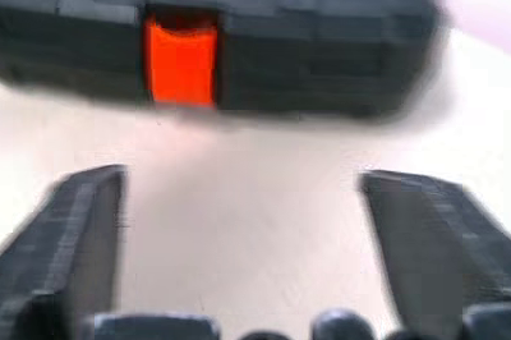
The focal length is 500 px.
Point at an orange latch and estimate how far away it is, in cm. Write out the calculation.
Location: (182, 59)
Opposite edges: (178, 104), (181, 13)
Apparent size = √((181 − 178)² + (104 − 13)²) = 91 px
Actual size ≈ 3.8 cm
Depth = focal length × actual size / apparent size = 500 × 3.8 / 91 = 20.9 cm
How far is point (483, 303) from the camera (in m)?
0.066
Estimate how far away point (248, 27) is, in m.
0.192
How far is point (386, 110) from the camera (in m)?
0.222
